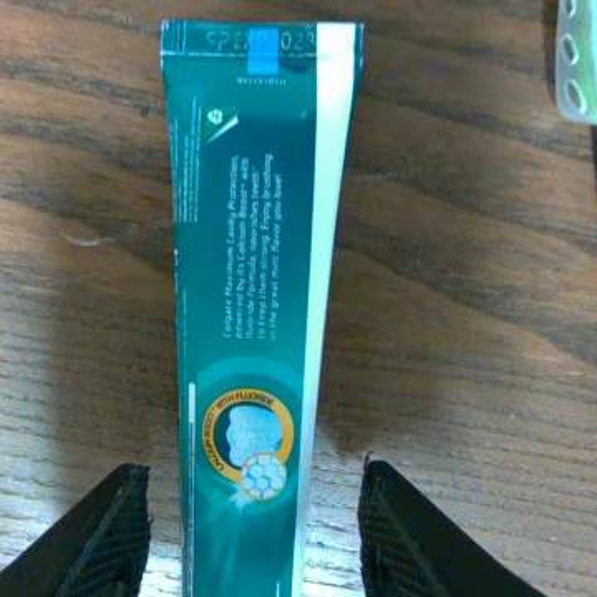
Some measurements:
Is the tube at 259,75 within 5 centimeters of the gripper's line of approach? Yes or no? no
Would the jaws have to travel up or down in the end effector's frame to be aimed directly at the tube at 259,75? up
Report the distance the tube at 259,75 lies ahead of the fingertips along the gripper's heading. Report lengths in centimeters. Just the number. 1.3
